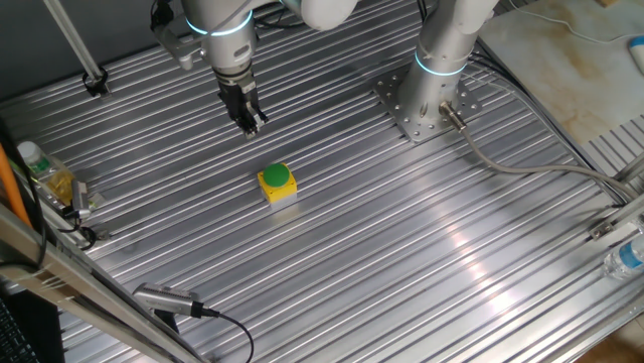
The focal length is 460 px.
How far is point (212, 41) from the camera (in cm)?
70.7
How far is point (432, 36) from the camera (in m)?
1.012
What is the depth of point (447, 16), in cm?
94.8
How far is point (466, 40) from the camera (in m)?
0.996
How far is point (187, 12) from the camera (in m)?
0.669
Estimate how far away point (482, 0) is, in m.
0.894
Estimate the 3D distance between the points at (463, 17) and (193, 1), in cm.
54.5
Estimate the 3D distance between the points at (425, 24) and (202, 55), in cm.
52.9
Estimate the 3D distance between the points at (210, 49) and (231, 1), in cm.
9.4
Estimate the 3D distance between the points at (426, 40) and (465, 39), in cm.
8.7
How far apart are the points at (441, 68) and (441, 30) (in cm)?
10.3
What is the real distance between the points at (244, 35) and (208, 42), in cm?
5.4
